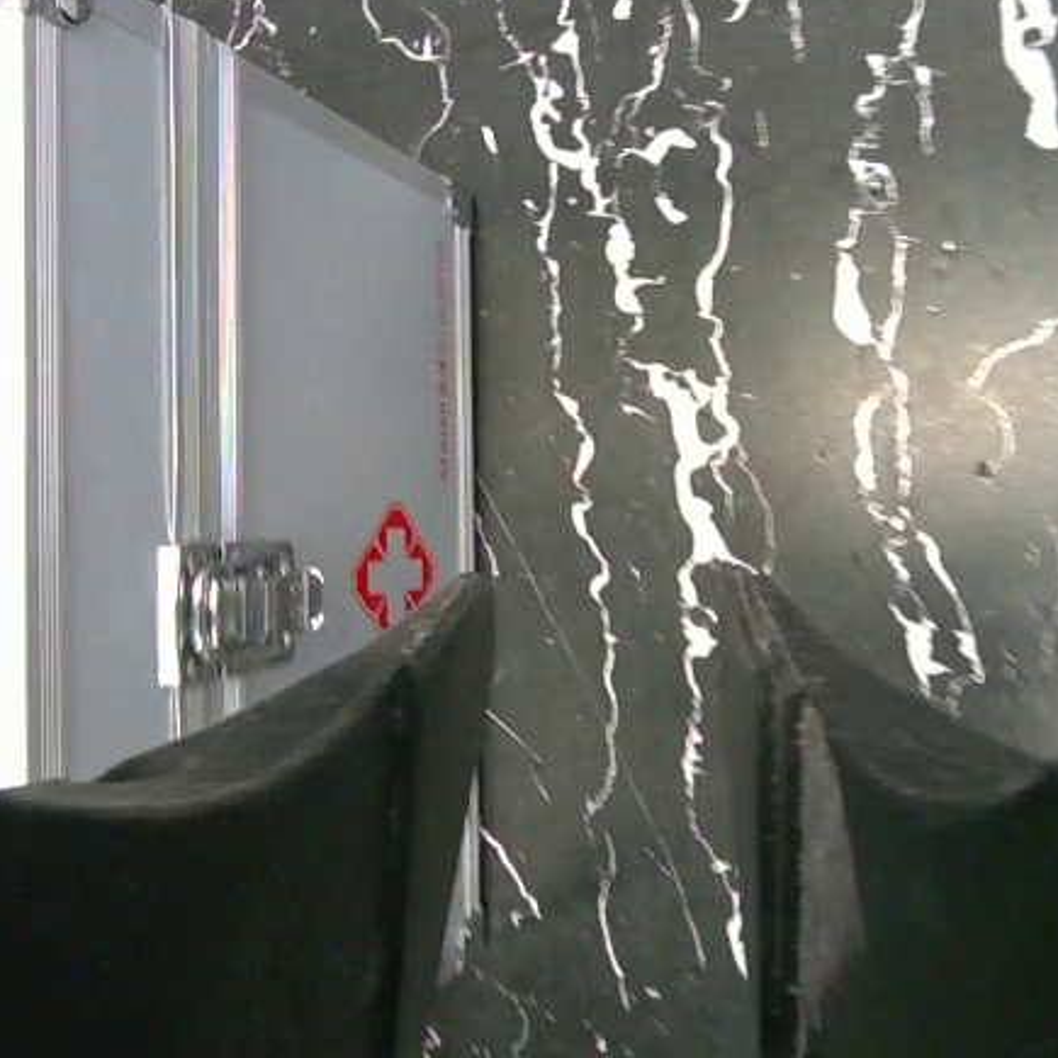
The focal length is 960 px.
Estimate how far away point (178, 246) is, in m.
0.192
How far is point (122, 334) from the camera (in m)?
0.180
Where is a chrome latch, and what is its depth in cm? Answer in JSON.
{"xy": [234, 601], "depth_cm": 19.6}
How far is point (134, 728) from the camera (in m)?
0.180
